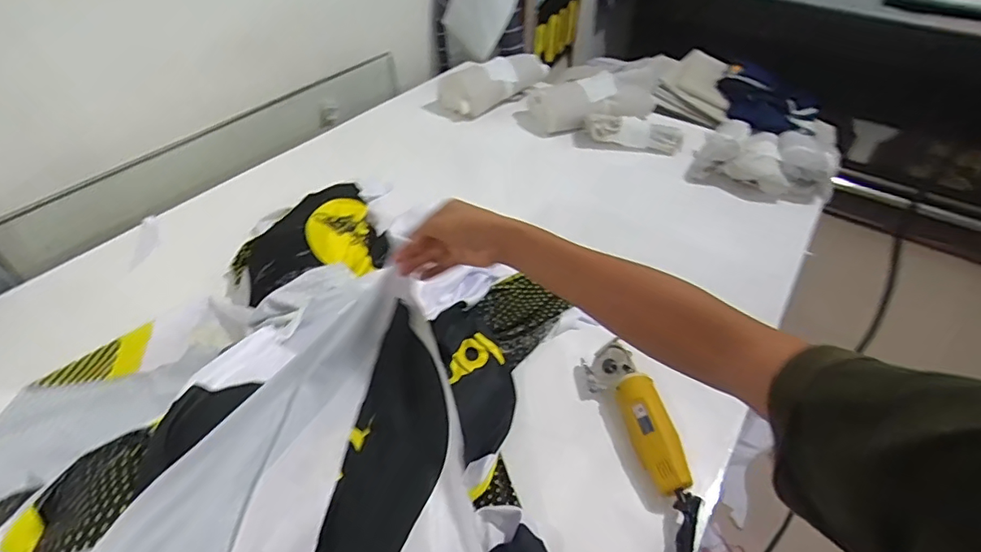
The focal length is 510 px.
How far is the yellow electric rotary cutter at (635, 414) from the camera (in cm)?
76.9
